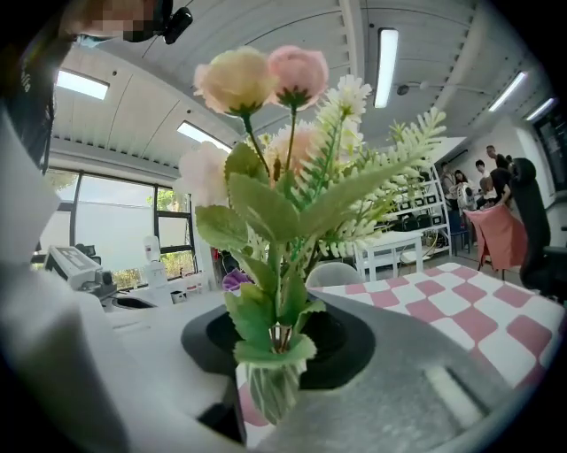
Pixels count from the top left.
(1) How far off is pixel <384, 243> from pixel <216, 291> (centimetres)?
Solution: My estimate is 313.4 centimetres.
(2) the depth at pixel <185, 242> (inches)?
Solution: Depth: 119.1 inches.
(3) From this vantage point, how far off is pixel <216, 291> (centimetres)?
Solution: Depth: 261.6 centimetres.
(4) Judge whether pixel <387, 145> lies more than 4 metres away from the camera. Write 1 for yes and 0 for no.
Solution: 0
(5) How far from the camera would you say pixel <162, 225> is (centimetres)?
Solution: It's 254.3 centimetres away.
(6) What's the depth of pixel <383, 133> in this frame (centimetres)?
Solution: Around 229.9 centimetres.
